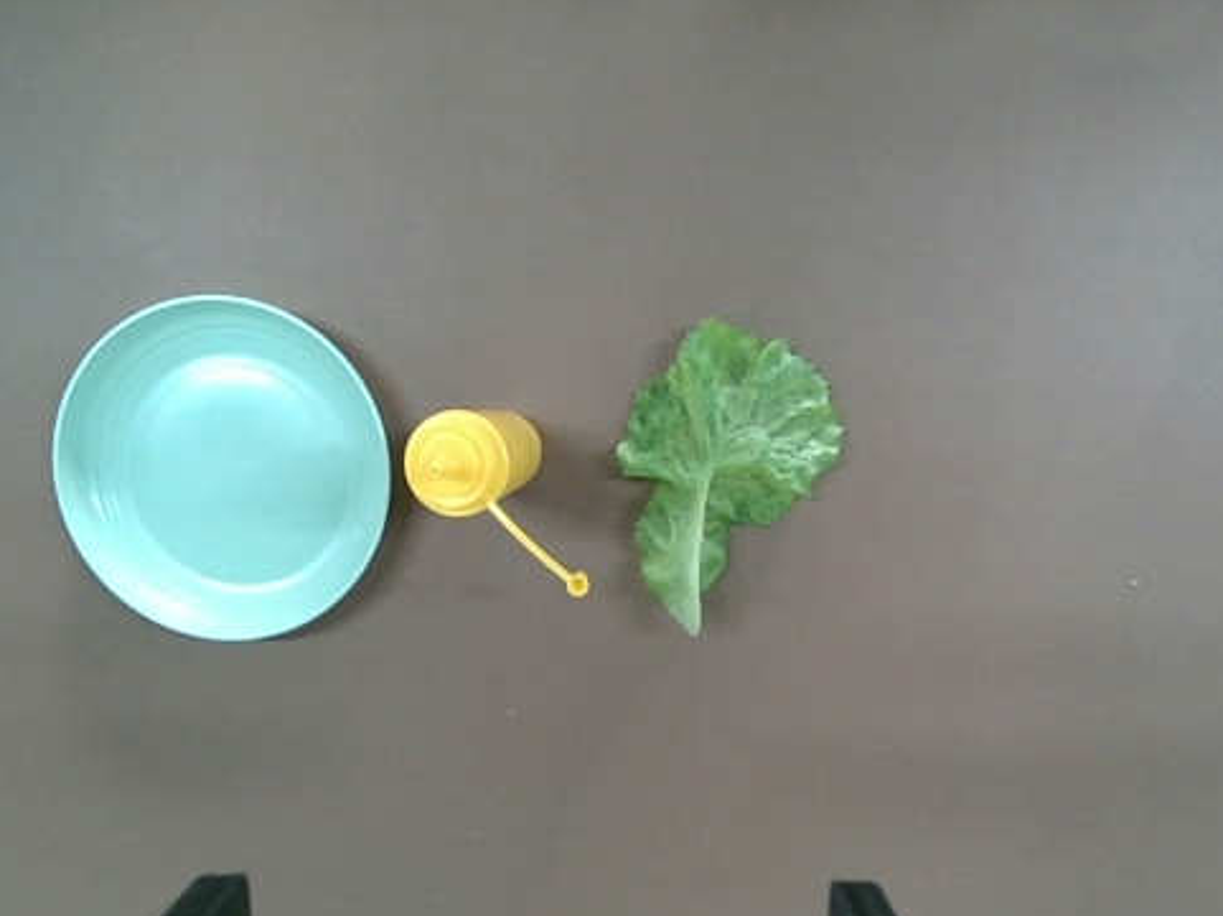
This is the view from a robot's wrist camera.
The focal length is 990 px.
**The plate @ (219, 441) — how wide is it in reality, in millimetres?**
195

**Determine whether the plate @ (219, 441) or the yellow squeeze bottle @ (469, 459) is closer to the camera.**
yellow squeeze bottle

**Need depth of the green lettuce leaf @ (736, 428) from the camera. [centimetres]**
55

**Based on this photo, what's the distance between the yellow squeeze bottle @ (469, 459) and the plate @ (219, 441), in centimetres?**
23

